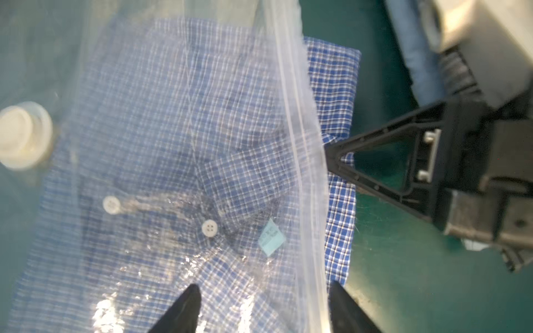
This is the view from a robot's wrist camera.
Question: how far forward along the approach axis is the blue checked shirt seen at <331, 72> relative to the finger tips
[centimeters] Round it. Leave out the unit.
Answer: 13

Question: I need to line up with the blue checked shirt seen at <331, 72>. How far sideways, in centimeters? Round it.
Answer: right 6

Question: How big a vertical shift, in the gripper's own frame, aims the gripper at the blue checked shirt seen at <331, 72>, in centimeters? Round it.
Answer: up 8

